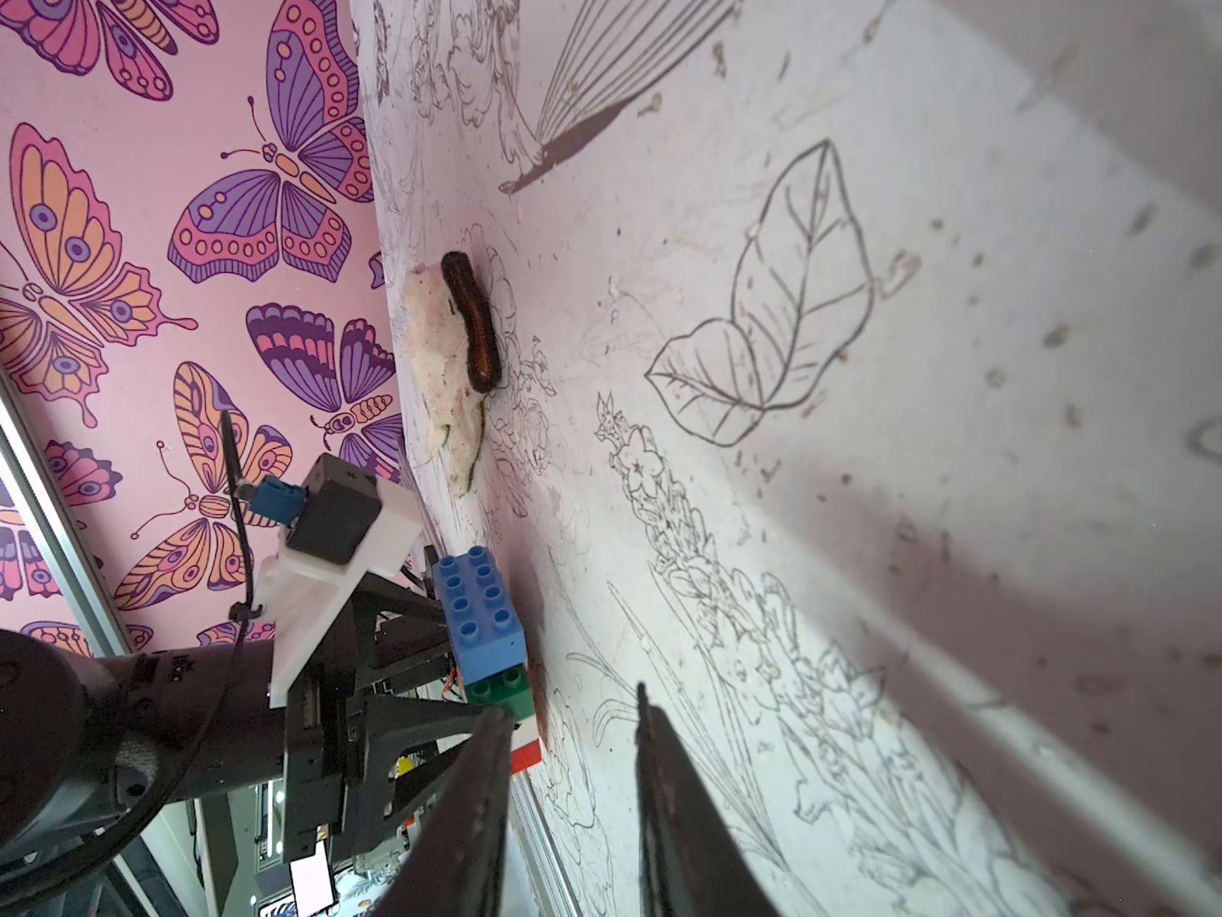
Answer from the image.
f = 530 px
is the blue brick at <486, 630> thinner than 1 cm across
Return a boolean.
=> false
In the real world, how long is the blue brick at <486, 630>?
=> ~6.5 cm
How far is the blue brick at <486, 630> from me, looking through this camera?
=> ~24.8 cm
Give me the depth of the green brick at <501, 688>.
=> ~26.5 cm
